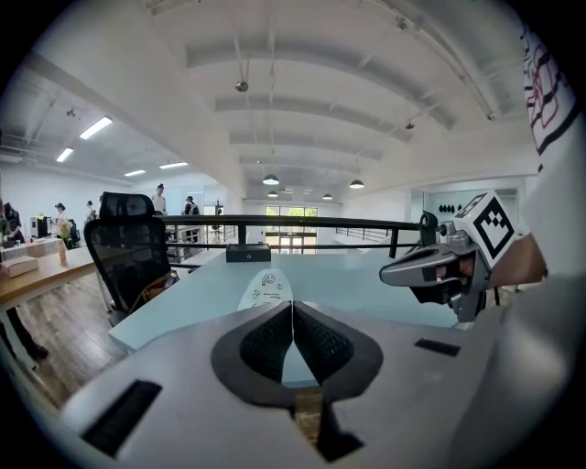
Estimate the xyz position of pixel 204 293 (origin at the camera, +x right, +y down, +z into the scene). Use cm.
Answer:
(-28.8, 19.7, 39.3)

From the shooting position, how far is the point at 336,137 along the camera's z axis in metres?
3.962

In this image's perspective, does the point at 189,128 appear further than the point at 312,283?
Yes

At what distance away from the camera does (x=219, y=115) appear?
2812 mm

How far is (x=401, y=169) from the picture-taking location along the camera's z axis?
4185mm

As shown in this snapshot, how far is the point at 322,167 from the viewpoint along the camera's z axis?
5.197m

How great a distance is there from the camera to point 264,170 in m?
5.586

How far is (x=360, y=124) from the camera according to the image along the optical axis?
126.19 inches

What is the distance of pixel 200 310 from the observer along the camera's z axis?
31.0 centimetres

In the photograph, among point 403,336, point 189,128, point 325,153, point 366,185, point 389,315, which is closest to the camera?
point 403,336

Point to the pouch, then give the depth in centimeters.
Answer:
[266,289], 38.9 centimeters

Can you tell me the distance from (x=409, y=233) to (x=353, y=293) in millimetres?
3956

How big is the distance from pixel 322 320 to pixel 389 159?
6518mm

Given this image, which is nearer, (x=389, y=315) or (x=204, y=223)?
(x=389, y=315)

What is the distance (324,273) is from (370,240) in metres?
6.227

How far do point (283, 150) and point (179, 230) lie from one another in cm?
417.5

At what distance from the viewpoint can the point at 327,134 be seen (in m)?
3.837

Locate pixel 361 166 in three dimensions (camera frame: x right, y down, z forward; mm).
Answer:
(2930, -2877, 5177)
